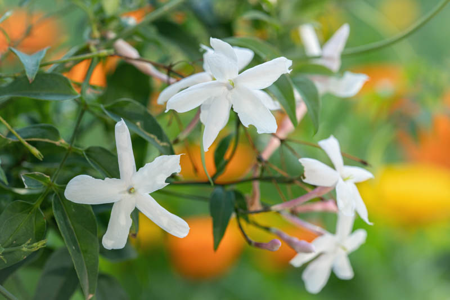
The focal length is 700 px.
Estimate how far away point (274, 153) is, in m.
0.281
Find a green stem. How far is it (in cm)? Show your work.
Position in the image: (81, 57)
Opposite edges: (39, 65), (113, 51)
Span in the image = √((113 − 39)² + (65 − 51)²) = 75 px
Actual span ≈ 2.5 cm
Depth = focal length × actual span ÷ span in the image = 700 × 2.5 ÷ 75 = 23.3 cm
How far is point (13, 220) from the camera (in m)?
0.209
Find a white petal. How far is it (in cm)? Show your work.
Position in the image: (195, 95)
Opposite edges: (166, 107), (225, 84)
Span in the image = √((225 − 166)² + (107 − 84)²) = 63 px
Actual span ≈ 1.8 cm
Depth = focal length × actual span ÷ span in the image = 700 × 1.8 ÷ 63 = 20.0 cm
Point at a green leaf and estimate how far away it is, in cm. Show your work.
Position in the image: (140, 122)
Opposite edges: (113, 102), (174, 152)
Span in the image = √((174 − 113)² + (152 − 102)²) = 79 px
Actual span ≈ 2.6 cm
Depth = focal length × actual span ÷ span in the image = 700 × 2.6 ÷ 79 = 23.0 cm
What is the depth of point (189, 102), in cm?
20.0
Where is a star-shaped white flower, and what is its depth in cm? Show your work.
Position in the image: (129, 192)
Opposite edges: (79, 175), (188, 225)
Span in the image = √((188 − 79)² + (225 − 175)²) = 120 px
Actual span ≈ 3.5 cm
Depth = focal length × actual span ÷ span in the image = 700 × 3.5 ÷ 120 = 20.4 cm
